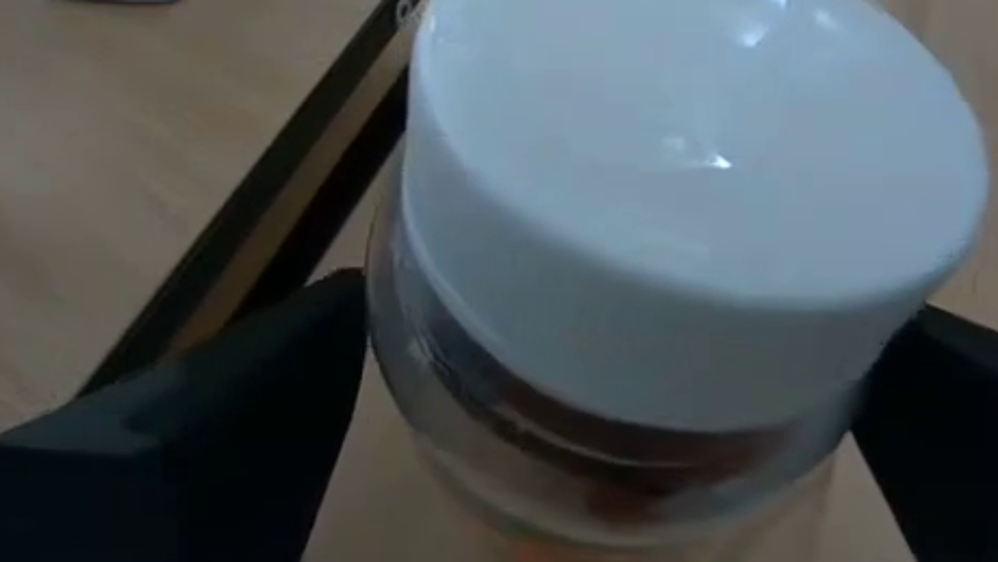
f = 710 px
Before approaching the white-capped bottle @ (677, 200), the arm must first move 0.1 centimeters to the right and 3.4 centimeters up.
